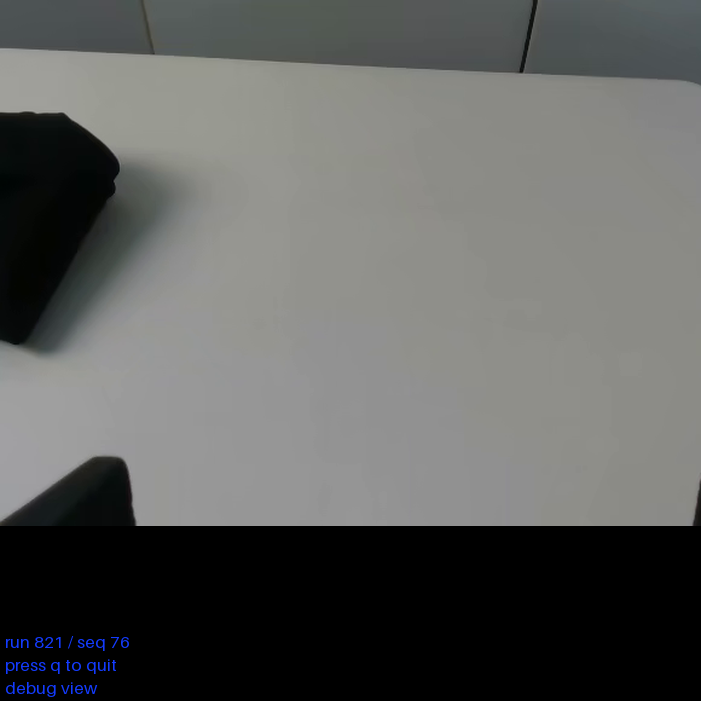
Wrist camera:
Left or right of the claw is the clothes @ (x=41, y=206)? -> Left
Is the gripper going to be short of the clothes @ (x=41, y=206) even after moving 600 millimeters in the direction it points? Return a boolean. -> False
